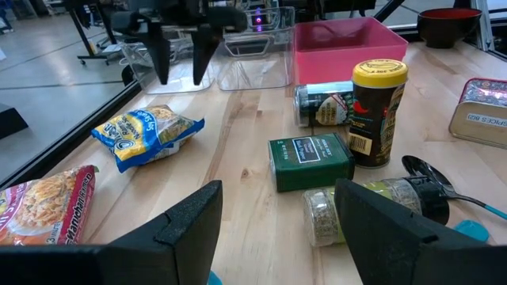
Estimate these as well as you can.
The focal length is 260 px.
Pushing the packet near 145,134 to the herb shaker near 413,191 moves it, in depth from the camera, closer
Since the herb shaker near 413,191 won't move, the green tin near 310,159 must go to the right in the image to meet it.
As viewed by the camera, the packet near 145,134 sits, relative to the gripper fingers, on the left.
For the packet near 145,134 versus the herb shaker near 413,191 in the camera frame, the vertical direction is up.
